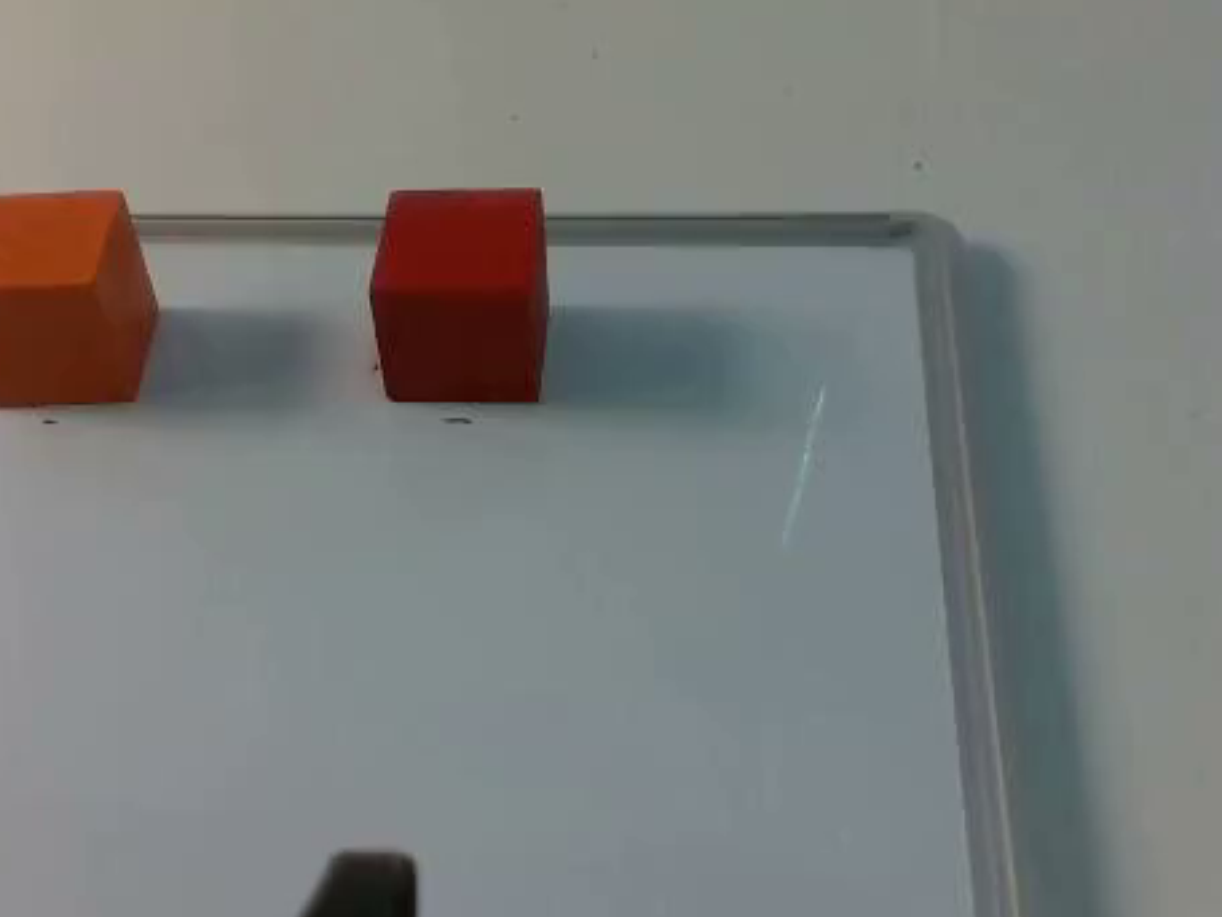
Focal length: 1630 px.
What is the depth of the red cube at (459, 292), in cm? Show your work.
Real span ≈ 6.6 cm
Endpoints: (459, 191), (459, 400)
Span in the image = 400 − 191 = 209 px
Depth = focal length × real span / span in the image = 1630 × 6.6 / 209 = 51.5 cm
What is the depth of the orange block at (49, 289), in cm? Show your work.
Real span ≈ 6.8 cm
Endpoints: (45, 194), (55, 403)
Span in the image = √((55 − 45)² + (403 − 194)²) = 209 px
Depth = focal length × real span / span in the image = 1630 × 6.8 / 209 = 53.0 cm
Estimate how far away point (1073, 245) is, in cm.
56.0
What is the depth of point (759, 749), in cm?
43.4
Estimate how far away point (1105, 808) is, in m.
0.418
